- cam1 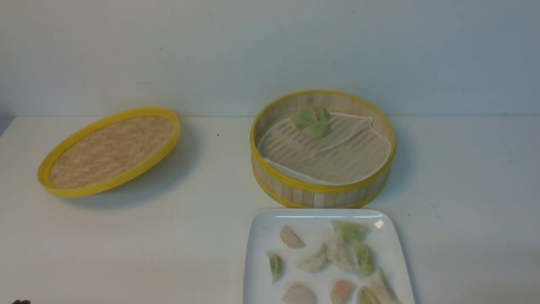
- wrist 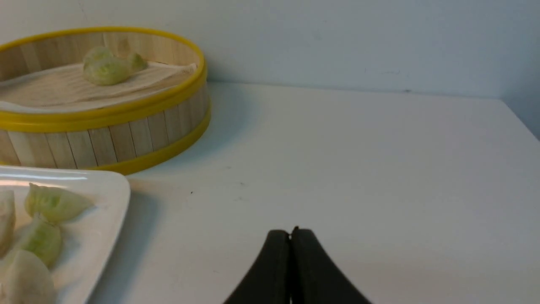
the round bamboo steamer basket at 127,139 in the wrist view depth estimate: 391mm
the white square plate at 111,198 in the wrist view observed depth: 346mm
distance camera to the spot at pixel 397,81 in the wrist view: 573mm
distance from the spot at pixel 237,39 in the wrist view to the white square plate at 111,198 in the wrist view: 307mm
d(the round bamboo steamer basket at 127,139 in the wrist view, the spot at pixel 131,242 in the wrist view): 118mm
